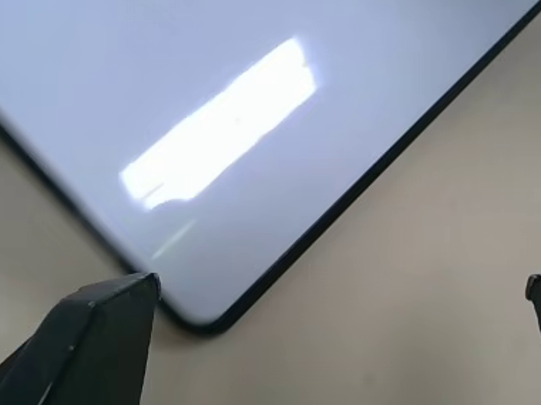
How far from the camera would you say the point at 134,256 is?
~17.9 centimetres
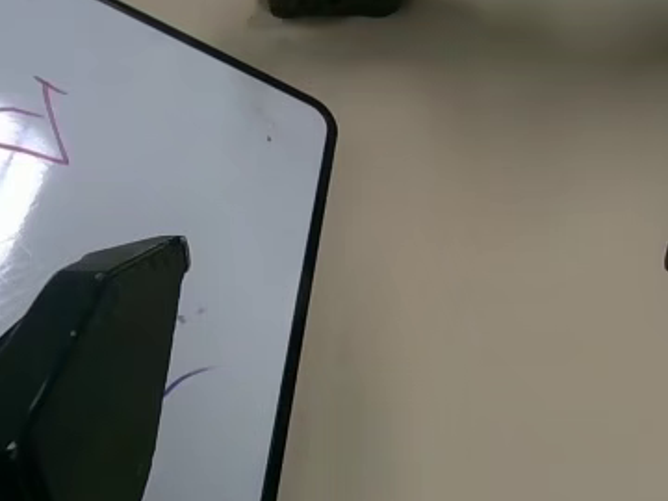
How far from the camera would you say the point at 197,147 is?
~25.2 centimetres
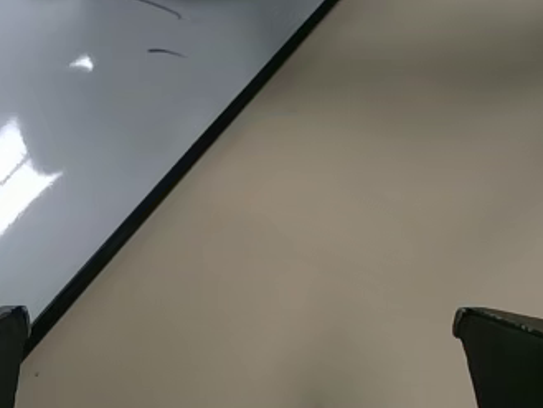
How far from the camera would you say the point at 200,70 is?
~22.8 centimetres
